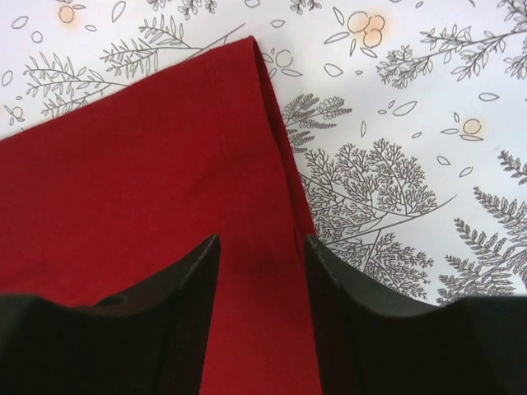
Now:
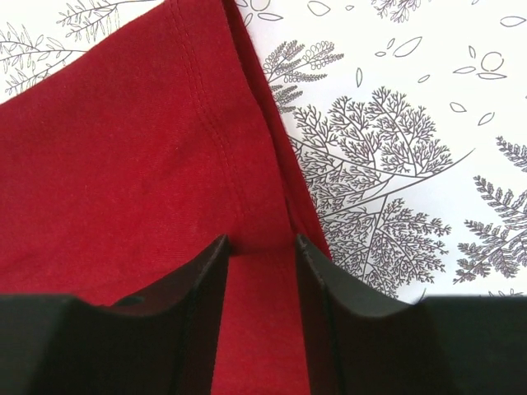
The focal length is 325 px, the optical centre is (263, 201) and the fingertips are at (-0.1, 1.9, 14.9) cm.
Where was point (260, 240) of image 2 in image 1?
[267, 262]
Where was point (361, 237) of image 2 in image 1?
[355, 264]
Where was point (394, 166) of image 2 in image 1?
[388, 205]
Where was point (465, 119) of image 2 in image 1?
[449, 171]
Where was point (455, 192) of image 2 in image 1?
[438, 230]
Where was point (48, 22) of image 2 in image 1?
[92, 57]
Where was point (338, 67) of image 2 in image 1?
[346, 119]
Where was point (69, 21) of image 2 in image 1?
[112, 58]
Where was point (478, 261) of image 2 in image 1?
[455, 291]
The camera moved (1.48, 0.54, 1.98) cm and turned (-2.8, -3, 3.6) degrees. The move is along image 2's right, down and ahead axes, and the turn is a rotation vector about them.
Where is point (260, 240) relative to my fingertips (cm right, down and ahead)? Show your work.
In image 1: (267, 262)
Lens distortion: small
Corrected for the turn = (267, 262) rotated by (2.8, 3, -3.6) degrees = (287, 245)
Disparity in x = 287 - 260 = 27 px
Pixels from centre = 287 - 263 = 24 px
Depth = (focal length * move right - pixels from centre * move ahead) / disparity = (325 * 1.48 - 24 * 1.98) / 27 = (481 - 47.52) / 27 = 433.48 / 27 = 16.1 cm
Right of the camera = (x - centre x) * depth / focal length = (260 - 263) * 16.1 / 325 = -0.1 cm
Down from the camera = (y - centre y) * depth / focal length = (240 - 201) * 16.1 / 325 = 1.9 cm
Offset = (right, down, depth) - fingertips = (-0.1, 1.9, 16.1) - (-0.1, 1.9, 14.9) = (0.0, 0.0, 1.2) cm
Between the fingers? maybe
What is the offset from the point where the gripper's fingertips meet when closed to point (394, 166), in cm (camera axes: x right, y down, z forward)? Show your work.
In image 1: (388, 205)
Lens distortion: small
Corrected for the turn = (388, 205) rotated by (2.8, 3, -3.6) degrees = (408, 180)
Disparity in x = 408 - 394 = 14 px
Pixels from centre = 408 - 263 = 145 px
Depth = (focal length * move right - pixels from centre * move ahead) / disparity = (325 * 1.48 - 145 * 1.98) / 14 = (481 - 287.1) / 14 = 193.9 / 14 = 13.8 cm
Right of the camera = (x - centre x) * depth / focal length = (394 - 263) * 13.8 / 325 = 5.6 cm
Down from the camera = (y - centre y) * depth / focal length = (166 - 201) * 13.8 / 325 = -1.5 cm
Offset = (right, down, depth) - fingertips = (5.6, -1.5, 13.8) - (-0.1, 1.9, 14.9) = (5.7, -3.4, -1.1) cm
Between the fingers? no
